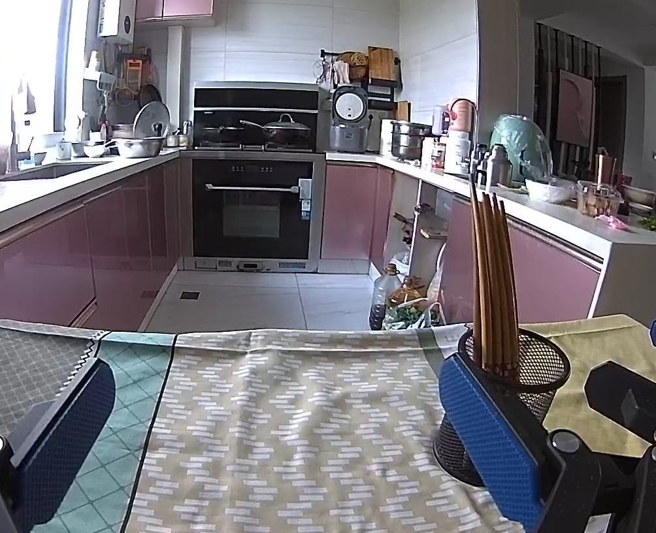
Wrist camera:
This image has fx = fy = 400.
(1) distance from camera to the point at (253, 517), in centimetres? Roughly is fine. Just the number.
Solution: 22
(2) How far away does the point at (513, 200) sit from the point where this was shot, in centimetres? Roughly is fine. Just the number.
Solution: 110
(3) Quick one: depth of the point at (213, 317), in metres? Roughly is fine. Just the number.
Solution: 2.01
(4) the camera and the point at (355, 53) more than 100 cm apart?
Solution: yes
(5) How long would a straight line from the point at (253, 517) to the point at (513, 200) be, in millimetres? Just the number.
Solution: 1120
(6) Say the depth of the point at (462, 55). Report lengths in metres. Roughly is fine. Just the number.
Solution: 1.87
